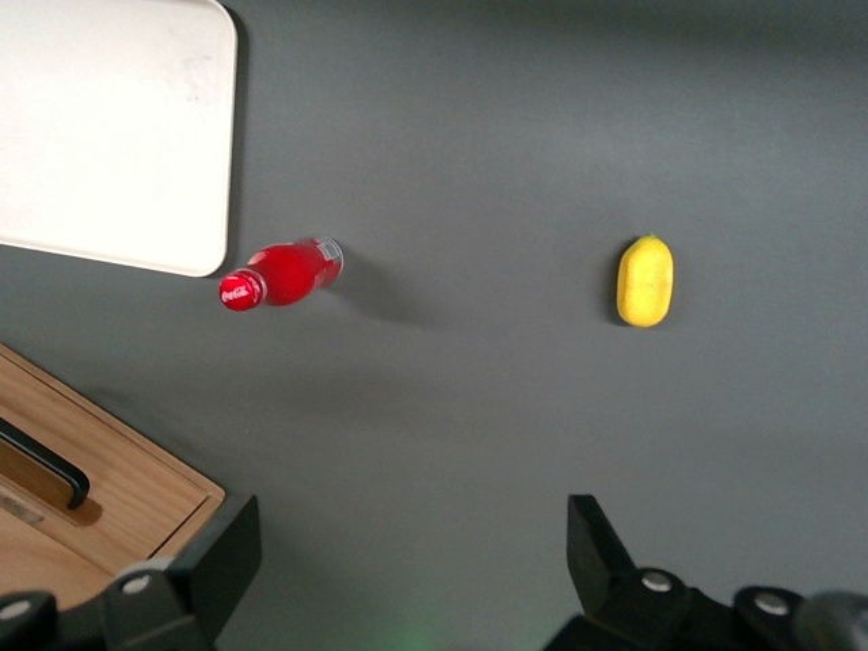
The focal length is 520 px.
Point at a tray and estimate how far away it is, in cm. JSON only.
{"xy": [117, 130], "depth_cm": 51.9}
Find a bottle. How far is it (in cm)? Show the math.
Pixel: (281, 273)
Edge pixels: (275, 244), (286, 306)
Apparent size = sqrt((286 - 275)^2 + (306 - 244)^2) = 63 px
Real size: about 5.4 cm
Distance from the camera = focal length * real size / apparent size = 520 * 5.4 / 63 = 44.6 cm
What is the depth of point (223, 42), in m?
0.492
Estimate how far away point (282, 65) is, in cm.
49.4
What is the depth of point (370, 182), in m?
0.514
